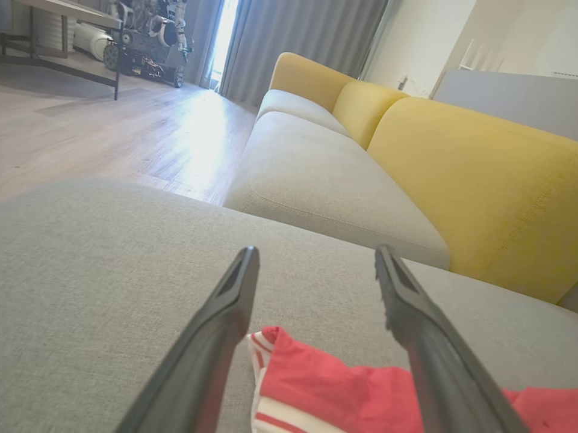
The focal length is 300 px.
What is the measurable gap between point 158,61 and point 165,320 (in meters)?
3.278

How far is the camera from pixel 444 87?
1.660m

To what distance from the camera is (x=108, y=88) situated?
84.54 inches

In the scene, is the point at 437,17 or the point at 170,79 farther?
the point at 170,79

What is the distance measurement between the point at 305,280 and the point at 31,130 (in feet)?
4.825

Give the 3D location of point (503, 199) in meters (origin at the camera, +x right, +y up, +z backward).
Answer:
(0.507, 0.040, -0.652)

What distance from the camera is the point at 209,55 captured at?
3.329 meters

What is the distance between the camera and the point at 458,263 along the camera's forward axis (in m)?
0.727

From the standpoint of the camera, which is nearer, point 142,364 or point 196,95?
point 142,364

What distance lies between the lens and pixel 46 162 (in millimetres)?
1098

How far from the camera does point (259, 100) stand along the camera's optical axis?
3.556m

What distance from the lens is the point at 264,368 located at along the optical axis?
0.195 m

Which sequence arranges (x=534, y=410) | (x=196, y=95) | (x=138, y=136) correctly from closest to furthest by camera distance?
(x=534, y=410) < (x=138, y=136) < (x=196, y=95)

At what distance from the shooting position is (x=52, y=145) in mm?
1213

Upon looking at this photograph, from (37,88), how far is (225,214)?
1957 millimetres

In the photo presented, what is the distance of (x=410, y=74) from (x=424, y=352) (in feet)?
8.081

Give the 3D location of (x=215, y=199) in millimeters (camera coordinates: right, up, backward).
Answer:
(-304, 71, -1275)

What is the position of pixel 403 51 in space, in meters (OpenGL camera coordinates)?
(0.928, 1.348, -2.353)

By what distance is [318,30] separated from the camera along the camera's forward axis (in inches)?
128.81

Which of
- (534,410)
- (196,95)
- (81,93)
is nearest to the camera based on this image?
(534,410)

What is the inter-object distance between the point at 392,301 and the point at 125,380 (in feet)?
0.633

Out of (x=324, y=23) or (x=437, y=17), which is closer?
(x=437, y=17)

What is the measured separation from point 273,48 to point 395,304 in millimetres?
3767
